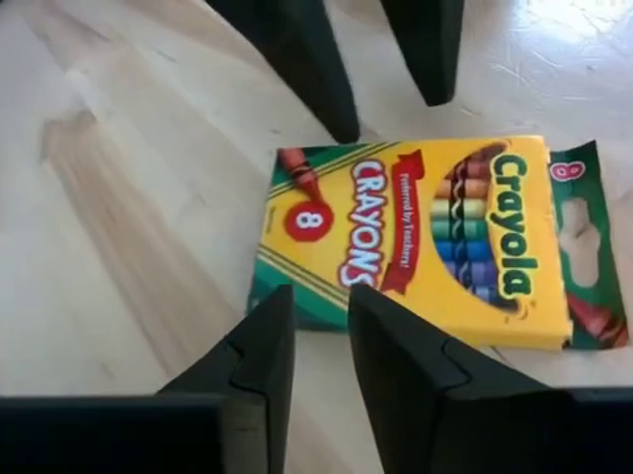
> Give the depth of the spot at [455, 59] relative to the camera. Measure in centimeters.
Somewhere near 14.5 cm.
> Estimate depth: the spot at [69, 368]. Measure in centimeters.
The camera is 16.2 cm from the spot at [69, 368].
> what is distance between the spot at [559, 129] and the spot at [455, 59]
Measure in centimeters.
It comes to 5.0 cm.
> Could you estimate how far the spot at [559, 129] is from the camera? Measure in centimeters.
Roughly 16.2 cm from the viewpoint.
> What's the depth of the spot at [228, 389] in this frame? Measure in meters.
Close to 0.060 m.
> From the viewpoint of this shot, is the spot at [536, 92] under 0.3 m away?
Yes.
